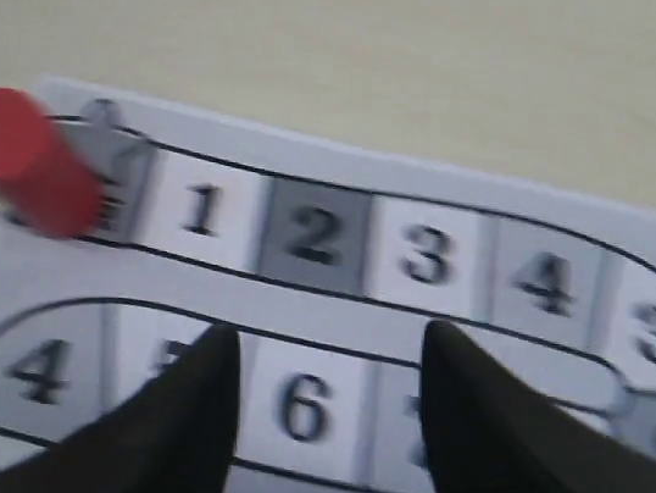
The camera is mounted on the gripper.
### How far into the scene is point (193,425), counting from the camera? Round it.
Around 8 cm

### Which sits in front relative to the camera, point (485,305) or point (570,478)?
Point (570,478)

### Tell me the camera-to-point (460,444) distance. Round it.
Around 10 cm

